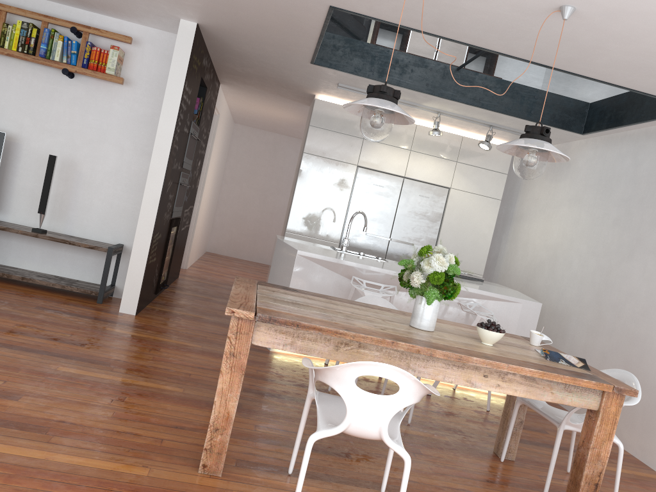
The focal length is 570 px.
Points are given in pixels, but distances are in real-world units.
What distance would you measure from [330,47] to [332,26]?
22 cm

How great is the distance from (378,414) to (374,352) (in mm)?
362

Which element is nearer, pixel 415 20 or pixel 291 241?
pixel 415 20

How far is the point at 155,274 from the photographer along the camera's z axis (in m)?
5.38

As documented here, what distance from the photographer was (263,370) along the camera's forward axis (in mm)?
4107

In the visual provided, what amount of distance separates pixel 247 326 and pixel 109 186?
11.3 ft

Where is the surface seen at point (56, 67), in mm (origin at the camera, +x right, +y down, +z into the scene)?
(-2384, -1564, 4980)

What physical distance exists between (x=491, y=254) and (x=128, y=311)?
4534mm

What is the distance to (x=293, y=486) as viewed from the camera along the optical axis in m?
2.50

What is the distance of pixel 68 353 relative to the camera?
11.6 feet

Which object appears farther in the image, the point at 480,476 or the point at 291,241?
the point at 291,241

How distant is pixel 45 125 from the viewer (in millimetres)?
5150

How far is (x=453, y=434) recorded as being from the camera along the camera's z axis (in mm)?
3671

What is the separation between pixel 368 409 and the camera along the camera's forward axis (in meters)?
2.16

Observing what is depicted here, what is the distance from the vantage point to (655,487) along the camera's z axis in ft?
11.6

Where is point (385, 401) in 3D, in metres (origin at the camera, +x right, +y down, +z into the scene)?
(0.22, 0.59, 2.15)

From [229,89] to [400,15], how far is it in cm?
428

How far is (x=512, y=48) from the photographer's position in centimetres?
365

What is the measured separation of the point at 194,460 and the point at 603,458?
188cm

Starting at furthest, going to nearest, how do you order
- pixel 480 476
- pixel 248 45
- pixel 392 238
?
pixel 392 238 > pixel 248 45 > pixel 480 476

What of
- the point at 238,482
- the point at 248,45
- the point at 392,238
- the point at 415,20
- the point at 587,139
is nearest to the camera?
the point at 238,482

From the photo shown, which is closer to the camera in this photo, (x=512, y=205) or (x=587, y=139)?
(x=587, y=139)

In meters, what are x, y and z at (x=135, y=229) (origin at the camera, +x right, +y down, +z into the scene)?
(-1.80, -0.16, 5.31)
